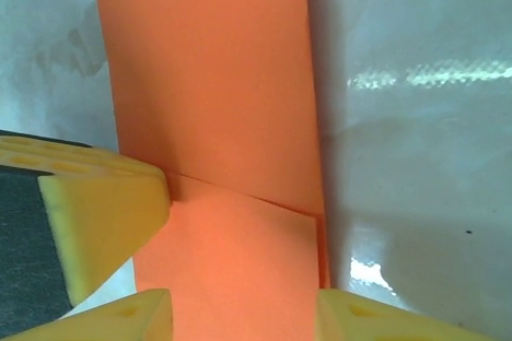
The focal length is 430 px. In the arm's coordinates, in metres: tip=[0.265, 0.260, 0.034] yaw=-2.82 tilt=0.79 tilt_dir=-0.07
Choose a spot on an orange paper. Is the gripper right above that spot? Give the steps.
Orange paper: at (233, 256)
Spot straight below the gripper: (312, 269)
Offset right in the image ≈ -0.029 m
Offset up in the image ≈ -0.004 m
Image right, in the arm's axes = (cos(yaw), sin(yaw)) = (cos(-2.82), sin(-2.82)) = (-0.949, -0.316)
Image up, in the arm's axes = (-sin(yaw), cos(yaw)) = (0.316, -0.949)
Move = offset right × image right + offset up × image up = -0.029 × (-0.949, -0.316) + (-0.004) × (0.316, -0.949) = (0.026, 0.013) m
Target = tip + move = (0.265, 0.260) + (0.026, 0.013) = (0.291, 0.273) m
Distance to move = √(0.026² + 0.013²) = 0.029 m
Lined up (within 0.02 m)? 0.029 ≥ 0.02, so no
